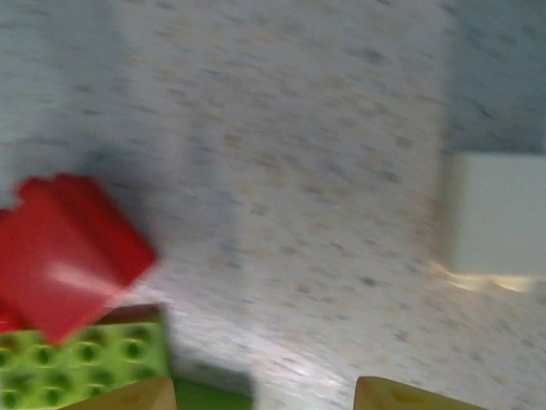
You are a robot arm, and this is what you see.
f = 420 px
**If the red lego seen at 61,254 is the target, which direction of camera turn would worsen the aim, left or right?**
right

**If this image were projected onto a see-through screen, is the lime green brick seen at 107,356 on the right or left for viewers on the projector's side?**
left

